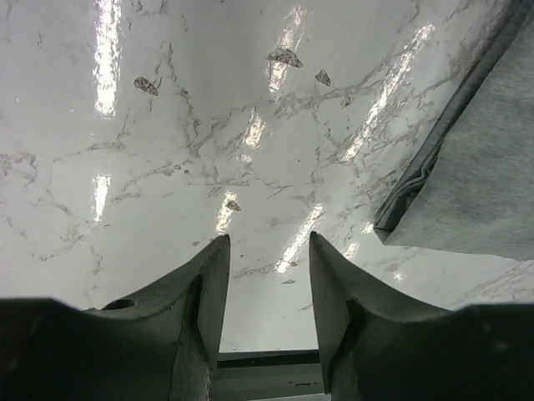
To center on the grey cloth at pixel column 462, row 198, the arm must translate right.
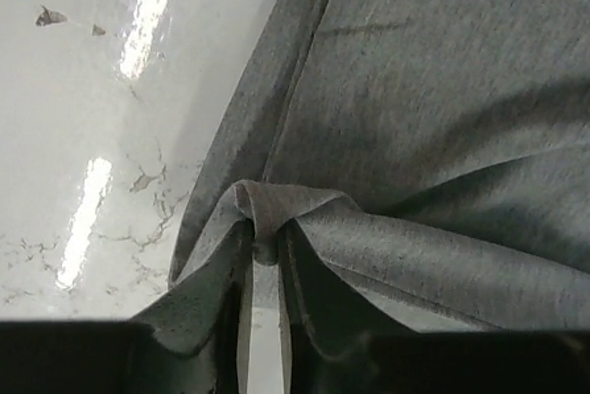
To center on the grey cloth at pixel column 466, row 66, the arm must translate right.
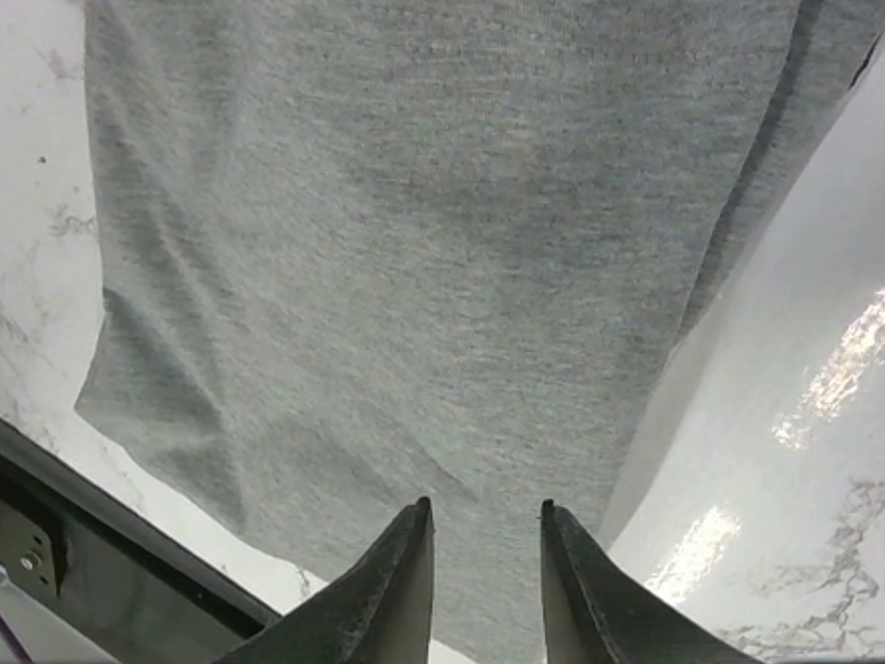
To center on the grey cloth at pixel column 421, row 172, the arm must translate left.
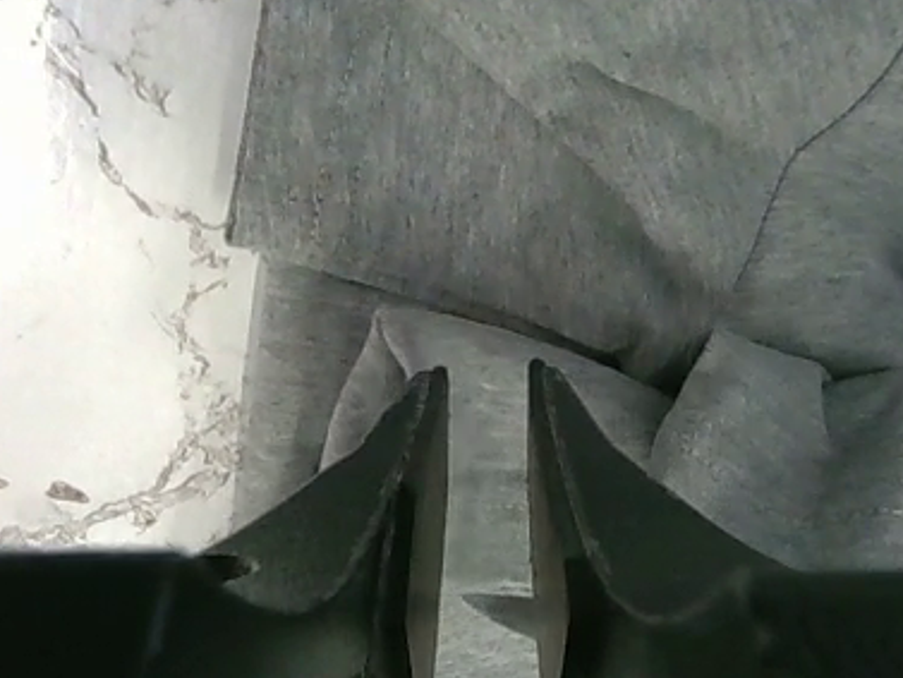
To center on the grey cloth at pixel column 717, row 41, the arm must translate right.
